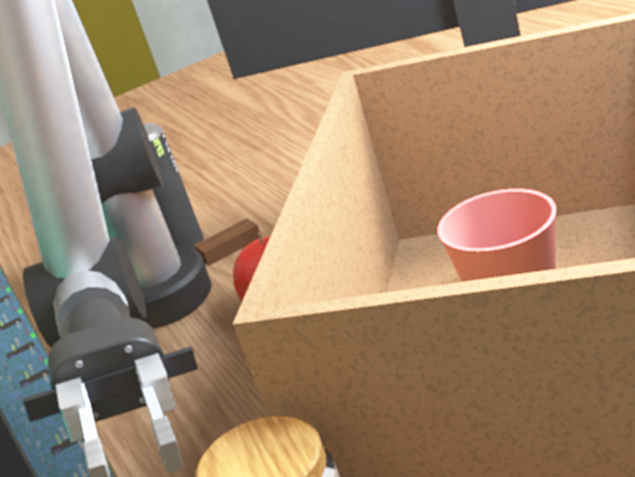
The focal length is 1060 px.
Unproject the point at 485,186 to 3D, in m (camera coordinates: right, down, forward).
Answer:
(0.150, -0.046, 0.945)

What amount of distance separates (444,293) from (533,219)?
287 millimetres

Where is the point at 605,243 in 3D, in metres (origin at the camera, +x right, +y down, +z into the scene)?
(0.241, 0.004, 0.885)

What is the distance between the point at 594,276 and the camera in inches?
21.56

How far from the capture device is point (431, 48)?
1.43 meters

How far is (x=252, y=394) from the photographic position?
84.4cm

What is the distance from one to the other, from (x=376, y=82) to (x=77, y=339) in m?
0.35

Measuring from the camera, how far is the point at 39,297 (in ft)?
2.83

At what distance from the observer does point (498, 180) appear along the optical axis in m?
0.94

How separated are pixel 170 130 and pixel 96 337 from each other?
73.9 cm

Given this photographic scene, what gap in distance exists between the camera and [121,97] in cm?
162.8

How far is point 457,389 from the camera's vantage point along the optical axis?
1.975 feet

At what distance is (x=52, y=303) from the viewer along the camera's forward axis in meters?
0.86

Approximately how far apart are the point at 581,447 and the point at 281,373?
17.9 centimetres

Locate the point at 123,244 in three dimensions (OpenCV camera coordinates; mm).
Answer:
(-174, 6, 957)

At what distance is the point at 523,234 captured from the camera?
85.0 cm

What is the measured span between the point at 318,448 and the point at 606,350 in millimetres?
165
